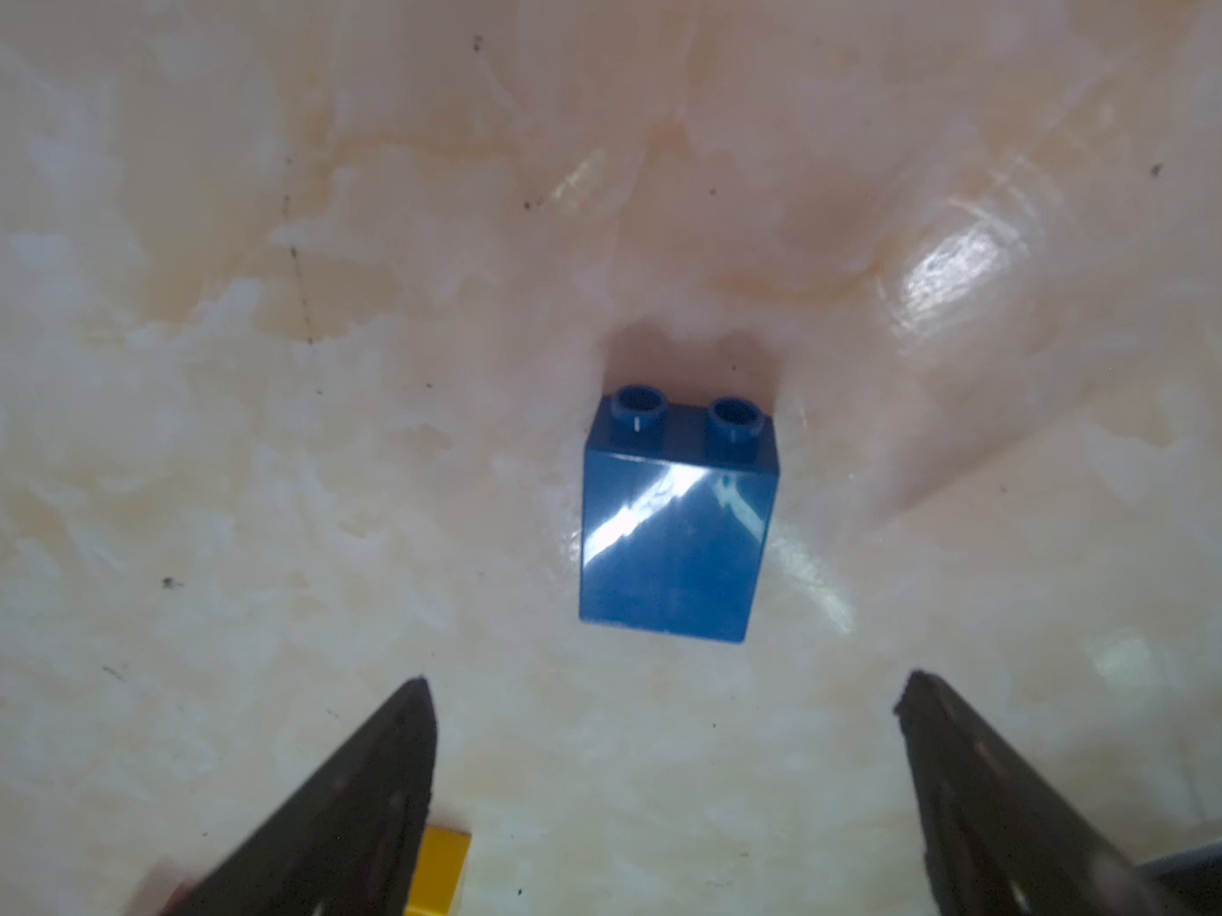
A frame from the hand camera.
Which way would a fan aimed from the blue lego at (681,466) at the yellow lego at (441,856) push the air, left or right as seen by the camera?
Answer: left
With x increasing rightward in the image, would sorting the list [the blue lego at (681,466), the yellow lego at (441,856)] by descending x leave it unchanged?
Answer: yes
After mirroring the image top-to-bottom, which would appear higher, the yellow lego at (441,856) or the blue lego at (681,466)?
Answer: the yellow lego
